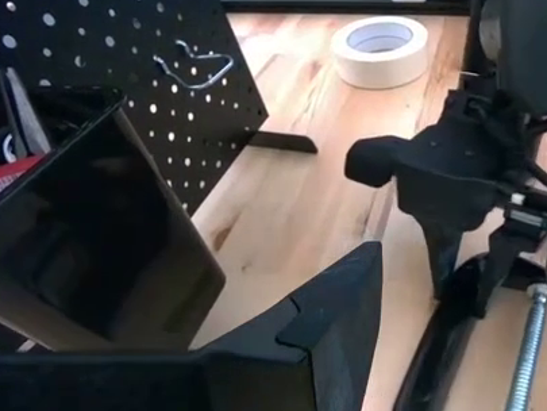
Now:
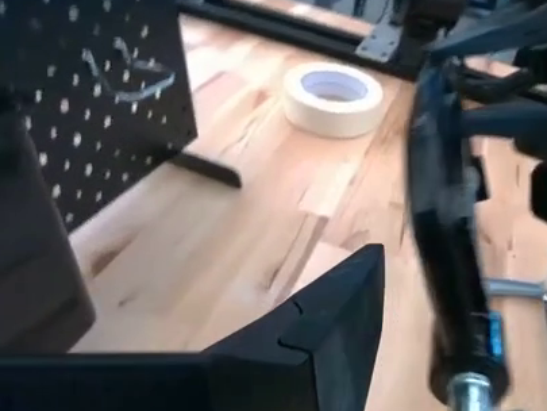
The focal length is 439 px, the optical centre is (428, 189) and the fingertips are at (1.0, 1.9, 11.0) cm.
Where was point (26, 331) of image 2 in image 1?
[184, 302]
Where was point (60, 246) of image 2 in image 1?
[187, 229]
